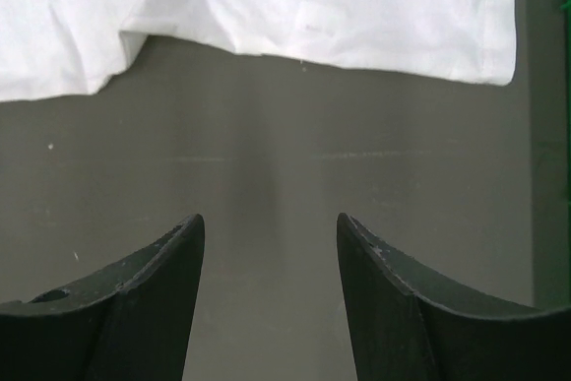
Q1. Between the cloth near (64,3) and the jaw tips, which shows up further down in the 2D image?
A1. the jaw tips

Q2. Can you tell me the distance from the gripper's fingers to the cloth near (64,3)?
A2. approx. 20.3 centimeters

